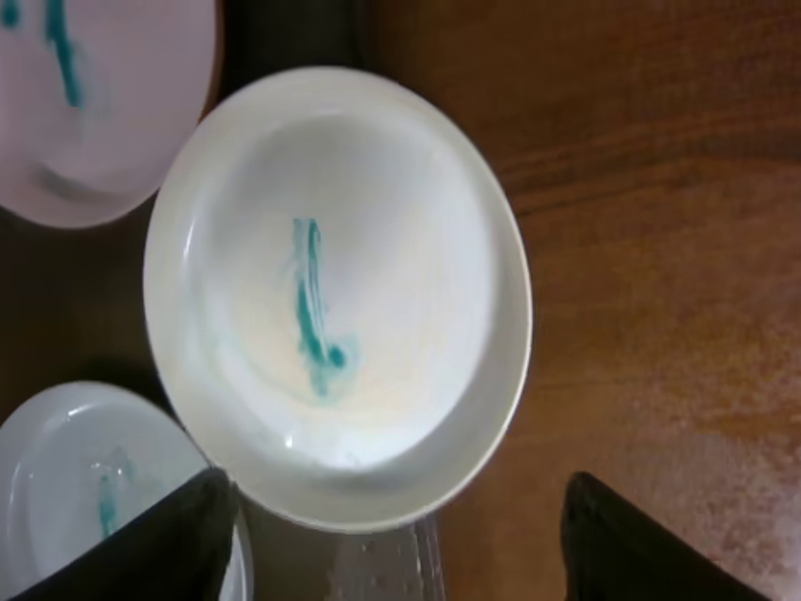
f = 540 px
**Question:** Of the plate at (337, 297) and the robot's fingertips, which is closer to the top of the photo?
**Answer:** The plate at (337, 297)

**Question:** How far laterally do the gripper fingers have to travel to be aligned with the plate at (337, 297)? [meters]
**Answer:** Left: 0.025 meters

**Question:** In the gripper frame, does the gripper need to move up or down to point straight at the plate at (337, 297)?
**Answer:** Down

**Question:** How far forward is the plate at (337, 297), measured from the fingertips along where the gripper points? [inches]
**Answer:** 5.6 inches

